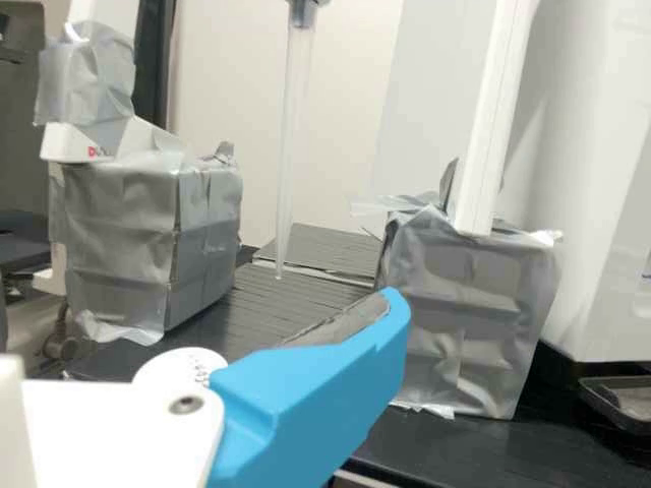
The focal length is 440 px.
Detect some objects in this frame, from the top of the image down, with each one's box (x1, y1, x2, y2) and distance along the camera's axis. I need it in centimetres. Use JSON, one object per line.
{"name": "white machine", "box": [373, 0, 651, 363], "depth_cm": 30.9}
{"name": "white machine", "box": [34, 0, 161, 296], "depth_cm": 28.8}
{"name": "clear plastic tube", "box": [276, 14, 315, 279], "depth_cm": 25.4}
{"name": "silver tape-wrapped box", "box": [35, 21, 135, 126], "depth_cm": 29.2}
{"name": "silver tape-wrapped box", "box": [62, 144, 242, 344], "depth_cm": 30.2}
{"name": "silver tape-wrapped box", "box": [376, 201, 559, 419], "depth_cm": 25.9}
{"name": "black slatted mat", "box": [254, 224, 381, 283], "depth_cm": 61.6}
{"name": "black slatted mat", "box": [66, 264, 369, 381], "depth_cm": 38.5}
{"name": "black tray", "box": [580, 375, 651, 435], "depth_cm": 25.6}

